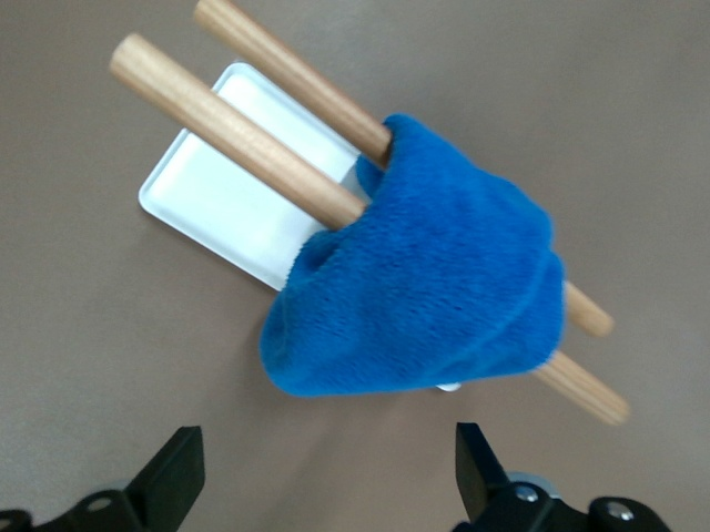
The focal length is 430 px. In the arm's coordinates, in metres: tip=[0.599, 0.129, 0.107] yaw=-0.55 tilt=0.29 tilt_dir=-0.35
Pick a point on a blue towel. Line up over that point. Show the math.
Blue towel: at (435, 290)
Spot straight below the gripper: (293, 364)
Gap right in the image ≈ 0.028 m
Gap up in the image ≈ 0.056 m
Image right, in the arm's axes = (cos(yaw), sin(yaw)) = (cos(-0.55), sin(-0.55)) = (0.853, -0.523)
Image up, in the arm's axes = (-sin(yaw), cos(yaw)) = (0.523, 0.853)
Move = gap right · image right + gap up · image up = 0.028 · (0.853, -0.523) + 0.056 · (0.523, 0.853) = (0.053, 0.033) m
New position = tip + move = (0.599, 0.129) + (0.053, 0.033) = (0.652, 0.162) m
Length of the move = √(0.053² + 0.033²) = 0.062 m
Lined up before the move (within 0.02 m)? 0.062 ≥ 0.02, so no
